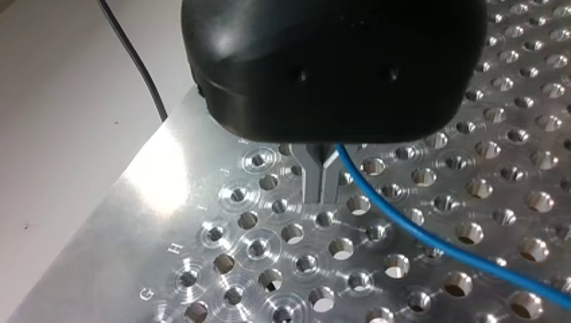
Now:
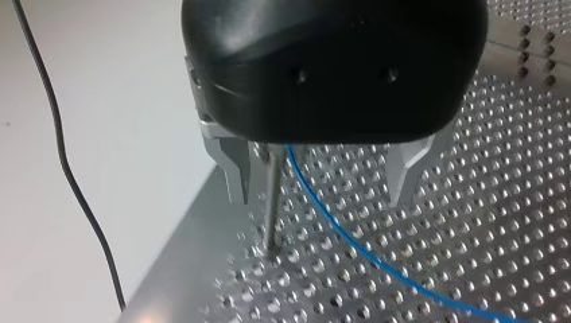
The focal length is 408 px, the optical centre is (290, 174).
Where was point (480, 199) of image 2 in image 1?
out of view
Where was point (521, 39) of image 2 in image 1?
out of view
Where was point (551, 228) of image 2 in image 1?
out of view
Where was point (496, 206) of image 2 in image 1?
out of view
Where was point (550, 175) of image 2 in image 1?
out of view
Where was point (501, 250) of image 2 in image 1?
out of view
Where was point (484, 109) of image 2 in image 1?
out of view
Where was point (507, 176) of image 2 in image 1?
out of view
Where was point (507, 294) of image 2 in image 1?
out of view
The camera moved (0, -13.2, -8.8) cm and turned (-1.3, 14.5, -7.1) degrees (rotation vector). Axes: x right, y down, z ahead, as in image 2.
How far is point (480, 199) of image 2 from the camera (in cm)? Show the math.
In image 1: out of view, so can't triangulate
Depth by eye ~ 35.8 cm
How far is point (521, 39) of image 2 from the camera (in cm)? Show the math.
In image 1: out of view, so can't triangulate
Depth by eye ~ 50.8 cm
